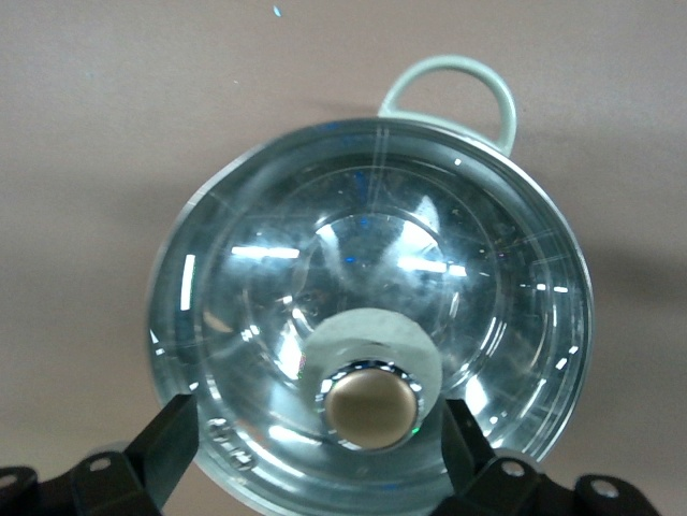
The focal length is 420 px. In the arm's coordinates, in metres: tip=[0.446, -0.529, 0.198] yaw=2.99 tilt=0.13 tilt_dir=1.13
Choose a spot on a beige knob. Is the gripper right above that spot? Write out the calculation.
Beige knob: at (370, 405)
Spot straight below the gripper: (321, 416)
Offset right in the picture ≈ 0.020 m
Offset up in the picture ≈ 0.005 m
Picture right, in the arm's axes = (cos(yaw), sin(yaw)) = (cos(2.99), sin(2.99)) = (-0.989, 0.151)
Picture up, in the arm's axes = (-sin(yaw), cos(yaw)) = (-0.151, -0.989)
Move = offset right × picture right + offset up × picture up = 0.020 × (-0.989, 0.151) + 0.005 × (-0.151, -0.989) = (-0.021, -0.002) m
Goal = tip + move = (0.446, -0.529) + (-0.021, -0.002) = (0.425, -0.531) m
Length of the move = √((-0.021)² + (-0.002)²) = 0.021 m
Lined up (within 0.02 m)? 0.021 ≥ 0.02, so no
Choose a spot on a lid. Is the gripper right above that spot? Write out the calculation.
Lid: at (399, 228)
Spot straight below the gripper: (321, 416)
Offset right in the picture ≈ 0.044 m
Offset up in the picture ≈ 0.055 m
Picture right, in the arm's axes = (cos(yaw), sin(yaw)) = (cos(2.99), sin(2.99)) = (-0.989, 0.151)
Picture up, in the arm's axes = (-sin(yaw), cos(yaw)) = (-0.151, -0.989)
Move = offset right × picture right + offset up × picture up = 0.044 × (-0.989, 0.151) + 0.055 × (-0.151, -0.989) = (-0.052, -0.048) m
Goal = tip + move = (0.446, -0.529) + (-0.052, -0.048) = (0.394, -0.577) m
Length of the move = √((-0.052)² + (-0.048)²) = 0.071 m
Lined up (within 0.02 m)? 0.071 ≥ 0.02, so no
